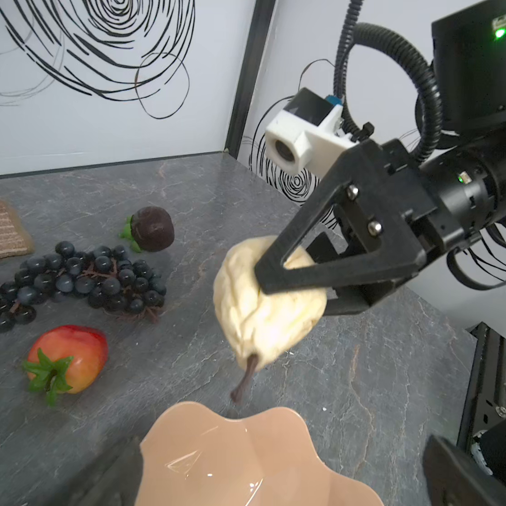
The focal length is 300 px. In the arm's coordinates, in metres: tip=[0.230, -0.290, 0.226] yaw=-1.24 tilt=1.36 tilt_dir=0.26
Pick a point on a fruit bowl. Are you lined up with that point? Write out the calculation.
Fruit bowl: pixel (237, 480)
Going straight down, the gripper lands: below the image
Error right in the image ≈ 0.029 m
Error up in the image ≈ 0.059 m
Image right, in the arm's axes = (cos(yaw), sin(yaw)) = (cos(-1.24), sin(-1.24)) = (0.325, -0.946)
Image up, in the arm's axes = (-sin(yaw), cos(yaw)) = (0.946, 0.325)
Move = error right * image right + error up * image up = 0.029 * (0.325, -0.946) + 0.059 * (0.946, 0.325) = (0.065, -0.008) m
New position = tip + move = (0.230, -0.290) + (0.065, -0.008) = (0.295, -0.298) m
Distance to move = sqrt(0.065^2 + (-0.008)^2) = 0.065 m
Lined up (within 0.02 m)? 0.065 >= 0.02, so no
